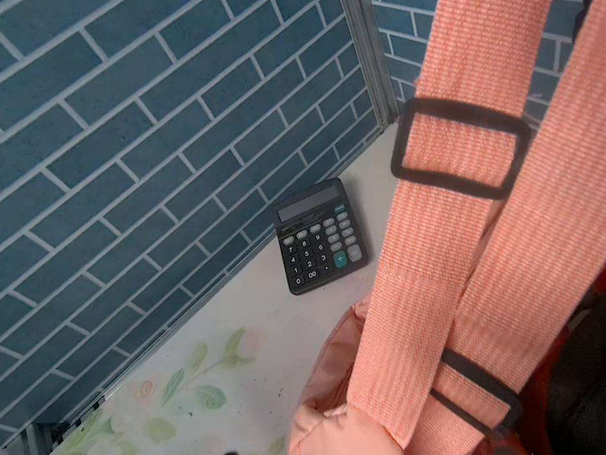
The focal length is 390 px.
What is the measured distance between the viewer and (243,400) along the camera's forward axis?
495mm

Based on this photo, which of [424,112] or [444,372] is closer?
[424,112]

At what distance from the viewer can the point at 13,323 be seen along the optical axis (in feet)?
1.77

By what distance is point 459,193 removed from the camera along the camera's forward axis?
13.7 centimetres

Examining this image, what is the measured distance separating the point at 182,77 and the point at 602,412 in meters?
0.52

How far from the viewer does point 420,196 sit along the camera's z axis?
0.473ft

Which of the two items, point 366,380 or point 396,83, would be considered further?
point 396,83

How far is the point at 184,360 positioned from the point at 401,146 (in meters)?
0.51

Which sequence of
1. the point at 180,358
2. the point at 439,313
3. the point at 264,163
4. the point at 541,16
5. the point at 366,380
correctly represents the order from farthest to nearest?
the point at 264,163 → the point at 180,358 → the point at 366,380 → the point at 439,313 → the point at 541,16

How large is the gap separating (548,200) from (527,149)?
1.7 cm

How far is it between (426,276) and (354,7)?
1.793 ft

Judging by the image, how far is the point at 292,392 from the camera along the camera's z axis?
47.5 centimetres

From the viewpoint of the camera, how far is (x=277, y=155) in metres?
0.64

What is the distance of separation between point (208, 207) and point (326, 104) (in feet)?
0.80

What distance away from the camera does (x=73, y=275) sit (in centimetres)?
55.2

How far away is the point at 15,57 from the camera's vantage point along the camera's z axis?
43.0 cm

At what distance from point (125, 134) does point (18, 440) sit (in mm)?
432

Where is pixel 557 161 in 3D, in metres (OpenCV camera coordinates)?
(0.080, -0.019, 0.115)

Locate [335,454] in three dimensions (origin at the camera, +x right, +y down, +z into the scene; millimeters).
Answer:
(16, 101, 185)

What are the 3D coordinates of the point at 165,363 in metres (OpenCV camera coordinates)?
(-0.187, 0.179, 0.578)

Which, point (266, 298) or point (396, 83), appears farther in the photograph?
point (396, 83)

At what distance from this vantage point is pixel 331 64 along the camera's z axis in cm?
62.6

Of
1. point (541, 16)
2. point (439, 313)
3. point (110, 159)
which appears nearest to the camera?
point (541, 16)
